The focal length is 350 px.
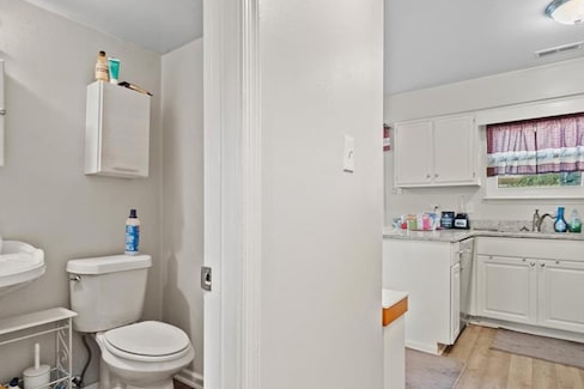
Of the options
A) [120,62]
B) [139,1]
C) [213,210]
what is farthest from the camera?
[120,62]

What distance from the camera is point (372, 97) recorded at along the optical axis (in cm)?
143

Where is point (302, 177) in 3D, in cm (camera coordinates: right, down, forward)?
(3, -5, 100)

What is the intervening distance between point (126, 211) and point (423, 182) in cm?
299

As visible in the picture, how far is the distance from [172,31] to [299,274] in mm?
1827

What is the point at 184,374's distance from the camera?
7.09ft

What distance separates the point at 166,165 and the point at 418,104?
282 cm

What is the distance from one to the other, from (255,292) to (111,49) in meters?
2.02

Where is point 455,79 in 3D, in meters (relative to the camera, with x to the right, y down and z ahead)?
(1.58, -1.11, 3.63)

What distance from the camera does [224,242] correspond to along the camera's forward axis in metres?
0.82

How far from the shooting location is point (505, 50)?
3006mm

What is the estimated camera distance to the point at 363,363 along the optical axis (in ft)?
4.34

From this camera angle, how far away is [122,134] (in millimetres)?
2021

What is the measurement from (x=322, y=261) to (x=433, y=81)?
3.20 metres

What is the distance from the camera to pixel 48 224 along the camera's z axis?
182 centimetres

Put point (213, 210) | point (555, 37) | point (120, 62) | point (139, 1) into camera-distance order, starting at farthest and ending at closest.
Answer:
point (555, 37), point (120, 62), point (139, 1), point (213, 210)

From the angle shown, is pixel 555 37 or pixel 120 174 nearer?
pixel 120 174

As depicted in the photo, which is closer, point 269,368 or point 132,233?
point 269,368

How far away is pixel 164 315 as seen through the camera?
233 centimetres

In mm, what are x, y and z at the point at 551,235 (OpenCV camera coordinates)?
(2110, 341, 3041)

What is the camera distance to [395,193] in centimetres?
418

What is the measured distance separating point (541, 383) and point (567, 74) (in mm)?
2526

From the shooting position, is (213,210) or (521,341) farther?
(521,341)
